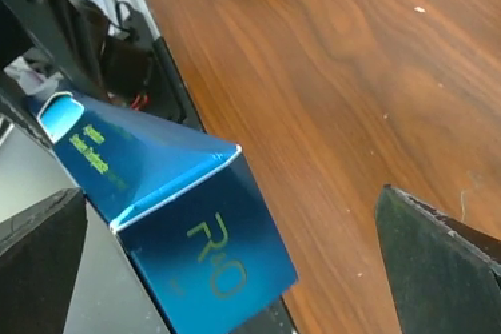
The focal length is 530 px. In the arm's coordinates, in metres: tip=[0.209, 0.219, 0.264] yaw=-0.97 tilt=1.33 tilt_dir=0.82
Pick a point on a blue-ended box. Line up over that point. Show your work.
Blue-ended box: at (174, 190)
Going straight down, the gripper lands at: (231, 195)
Offset right in the image ≈ 0.005 m, ignoring height (the point only appears left of the landing spot because of the viewpoint)
Offset up in the image ≈ -0.005 m
Image right, in the arm's axes = (cos(yaw), sin(yaw)) = (cos(-0.97), sin(-0.97)) = (0.565, -0.825)
Image up, in the arm's axes = (-sin(yaw), cos(yaw)) = (0.825, 0.565)
Move = offset right × image right + offset up × image up = 0.005 × (0.565, -0.825) + (-0.005) × (0.825, 0.565) = (-0.001, -0.007) m
Target = tip + move = (0.209, 0.219) + (-0.001, -0.007) = (0.208, 0.212) m
Distance to move = √((-0.001)² + (-0.007)²) = 0.007 m
Lined up already (within 0.02 m)? 0.007 < 0.02, so yes
